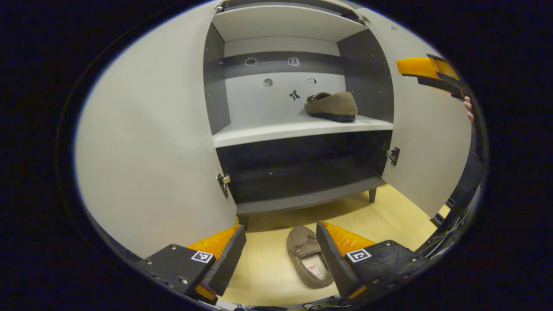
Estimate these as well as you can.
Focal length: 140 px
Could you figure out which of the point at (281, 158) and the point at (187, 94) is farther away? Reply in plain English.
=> The point at (281, 158) is the farther one.
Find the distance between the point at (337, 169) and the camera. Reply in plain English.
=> Maybe 0.472 meters.
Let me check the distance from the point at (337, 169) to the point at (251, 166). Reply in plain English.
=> I get 0.335 meters.
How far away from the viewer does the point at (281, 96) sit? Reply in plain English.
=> The camera is 0.465 meters from the point at (281, 96).
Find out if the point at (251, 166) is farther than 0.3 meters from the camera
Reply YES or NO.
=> YES.
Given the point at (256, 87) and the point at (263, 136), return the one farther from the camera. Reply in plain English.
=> The point at (256, 87), it's more distant.
